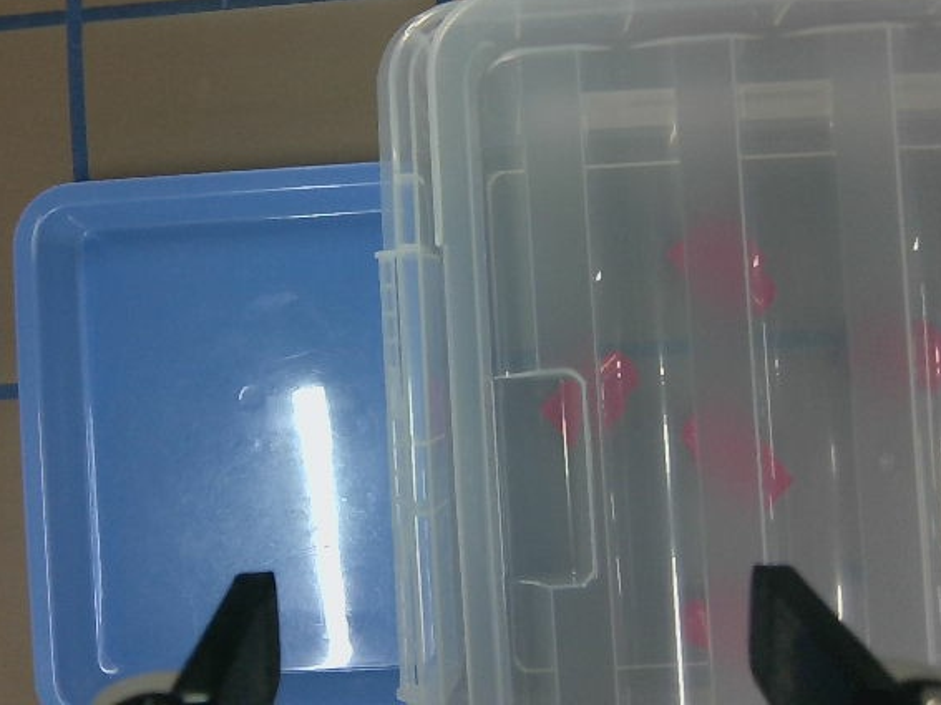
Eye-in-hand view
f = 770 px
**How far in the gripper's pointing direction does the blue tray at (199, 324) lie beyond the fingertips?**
approx. 32.8 cm

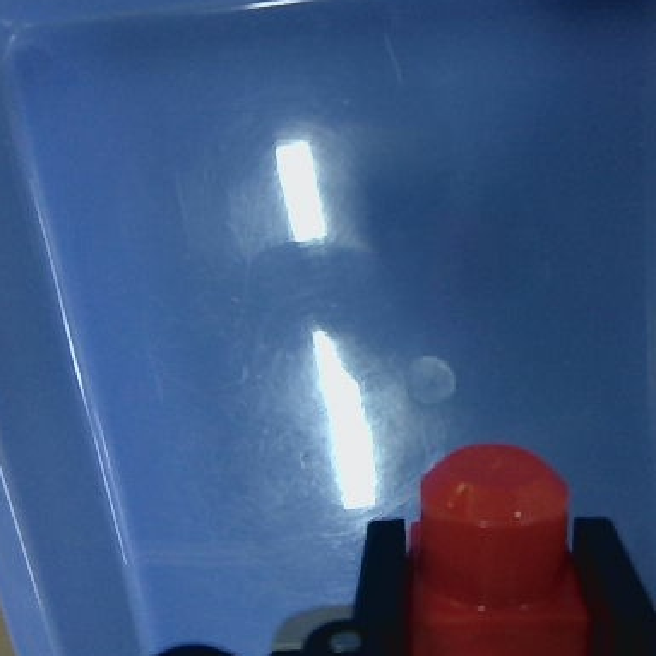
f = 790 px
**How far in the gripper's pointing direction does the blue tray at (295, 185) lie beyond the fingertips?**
approx. 7.6 cm

